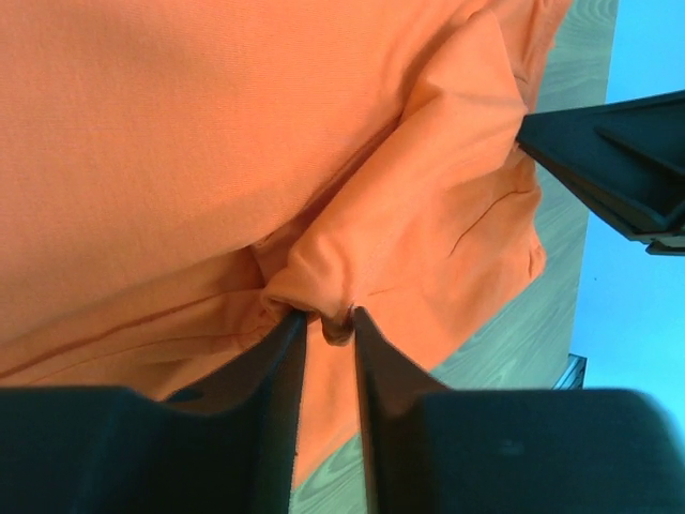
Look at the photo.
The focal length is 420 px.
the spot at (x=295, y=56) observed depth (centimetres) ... 13.9
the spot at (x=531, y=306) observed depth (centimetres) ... 38.5
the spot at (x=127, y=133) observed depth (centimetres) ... 10.8
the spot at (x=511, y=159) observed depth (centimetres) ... 23.2
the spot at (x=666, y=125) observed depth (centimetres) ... 18.1
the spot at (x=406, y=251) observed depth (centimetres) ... 19.5
